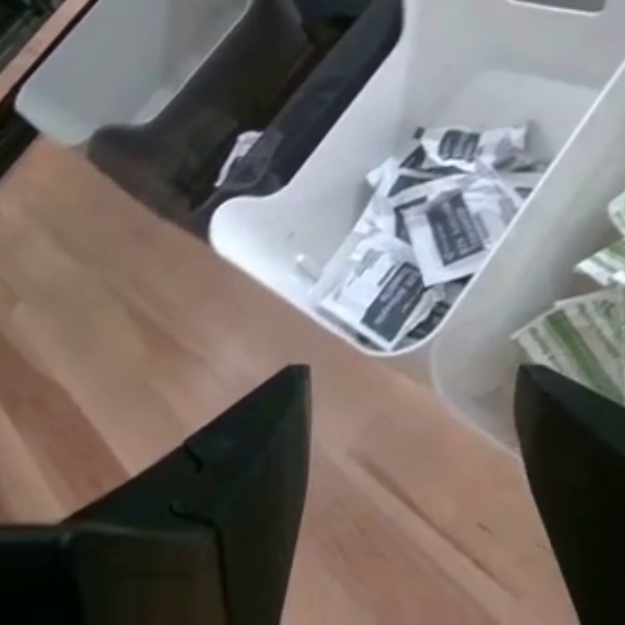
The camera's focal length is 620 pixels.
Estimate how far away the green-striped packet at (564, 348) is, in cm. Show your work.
Actual size ≈ 3.3 cm
Edge pixels: (525, 351), (619, 345)
Size in the image = √((619 − 525)² + (351 − 345)²) = 94 px
Depth = focal length × actual size ÷ size in the image = 620 × 3.3 ÷ 94 = 21.8 cm
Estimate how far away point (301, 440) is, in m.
0.091
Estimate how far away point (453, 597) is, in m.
0.243
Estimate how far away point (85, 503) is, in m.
0.353
